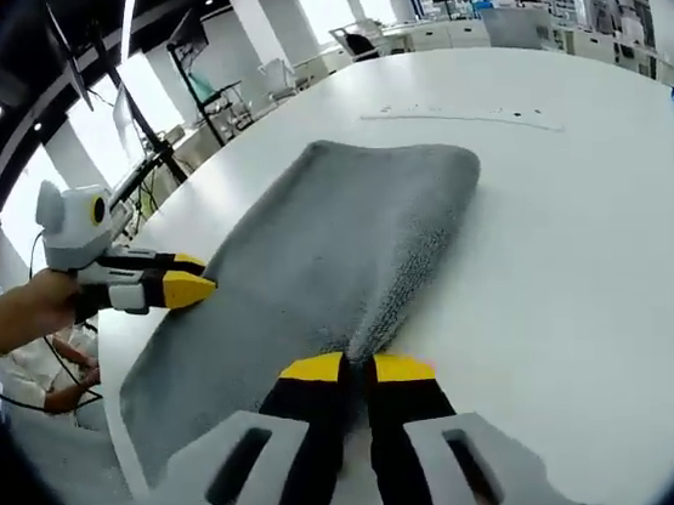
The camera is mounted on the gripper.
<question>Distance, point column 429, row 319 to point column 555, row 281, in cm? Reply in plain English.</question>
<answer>Going straight from point column 429, row 319 to point column 555, row 281 covers 7.9 cm.</answer>
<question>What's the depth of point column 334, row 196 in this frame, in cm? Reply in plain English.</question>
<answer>Point column 334, row 196 lies at roughly 19.5 cm from the camera.</answer>
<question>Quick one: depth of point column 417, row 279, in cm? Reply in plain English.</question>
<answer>The estimated depth of point column 417, row 279 from the camera is 12.6 cm.</answer>
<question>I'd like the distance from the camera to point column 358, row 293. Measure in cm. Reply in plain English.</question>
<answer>Along the camera's viewing axis, point column 358, row 293 is 13.6 cm out.</answer>
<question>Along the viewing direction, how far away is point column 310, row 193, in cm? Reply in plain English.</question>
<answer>The camera is separated from point column 310, row 193 by 20.9 cm.</answer>
